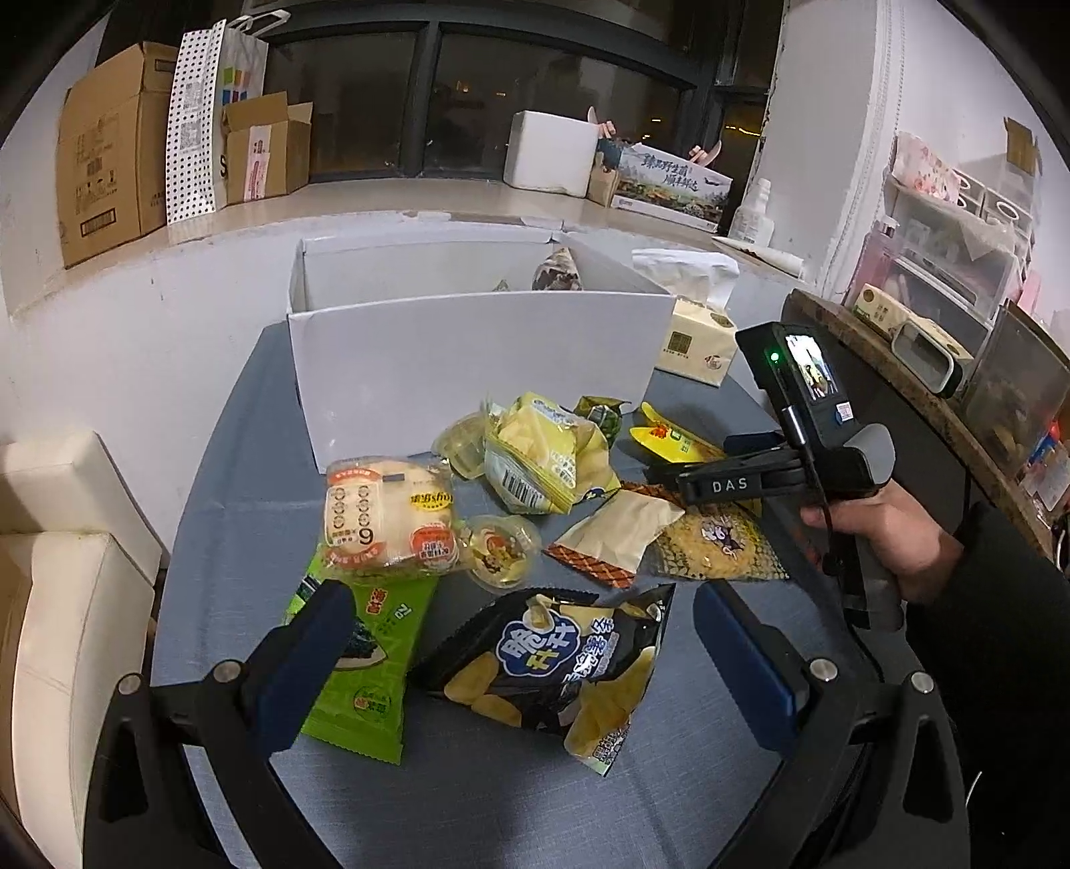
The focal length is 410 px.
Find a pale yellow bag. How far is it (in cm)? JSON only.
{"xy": [542, 455], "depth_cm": 22.9}
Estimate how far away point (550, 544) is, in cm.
25.2
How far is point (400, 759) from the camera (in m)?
0.143
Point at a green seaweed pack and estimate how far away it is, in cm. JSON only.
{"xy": [364, 642], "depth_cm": 17.3}
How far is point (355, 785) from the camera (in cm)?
13.1
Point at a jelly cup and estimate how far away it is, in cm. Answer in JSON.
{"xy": [498, 551], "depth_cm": 21.2}
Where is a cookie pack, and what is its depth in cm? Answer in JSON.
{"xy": [723, 545], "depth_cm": 24.8}
